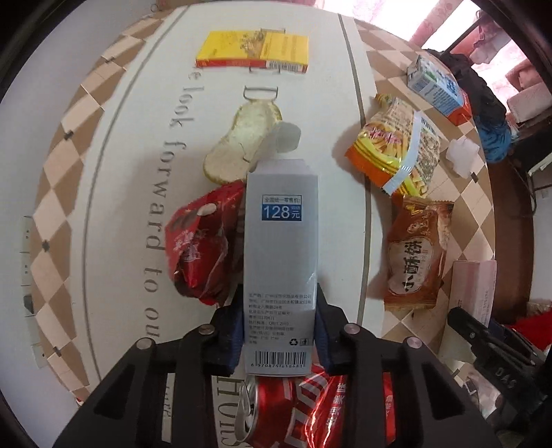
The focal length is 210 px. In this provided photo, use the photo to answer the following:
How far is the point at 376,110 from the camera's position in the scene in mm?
150

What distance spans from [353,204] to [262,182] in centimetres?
7.4

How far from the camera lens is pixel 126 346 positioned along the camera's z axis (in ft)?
0.39

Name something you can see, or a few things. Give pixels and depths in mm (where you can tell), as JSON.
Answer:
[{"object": "red wrapper", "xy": [204, 248]}, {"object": "brown biscuit packet", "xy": [414, 255], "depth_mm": 130}, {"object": "grey-white carton", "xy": [279, 248], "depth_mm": 95}, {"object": "orange noodle packet", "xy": [397, 151], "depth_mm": 122}, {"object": "crushed red can", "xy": [276, 409]}, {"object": "yellow flat box", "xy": [252, 51]}]

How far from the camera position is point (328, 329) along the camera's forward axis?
79mm

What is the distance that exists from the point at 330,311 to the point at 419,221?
0.10 meters

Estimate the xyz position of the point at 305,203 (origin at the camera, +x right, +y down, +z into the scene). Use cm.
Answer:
(1.3, -1.4, 9.6)

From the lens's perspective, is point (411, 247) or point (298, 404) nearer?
point (298, 404)

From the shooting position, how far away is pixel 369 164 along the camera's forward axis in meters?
0.13

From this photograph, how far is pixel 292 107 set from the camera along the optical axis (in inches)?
5.61

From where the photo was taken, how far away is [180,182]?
131mm

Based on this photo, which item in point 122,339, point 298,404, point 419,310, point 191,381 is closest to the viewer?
point 191,381

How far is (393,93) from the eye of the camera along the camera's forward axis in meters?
0.15

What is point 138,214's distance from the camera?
0.415ft

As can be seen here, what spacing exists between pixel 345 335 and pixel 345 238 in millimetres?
78

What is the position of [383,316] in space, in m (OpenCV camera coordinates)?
(0.080, 0.063, 0.137)

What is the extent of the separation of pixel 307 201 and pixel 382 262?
8.4 cm

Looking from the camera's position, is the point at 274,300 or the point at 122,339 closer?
the point at 274,300
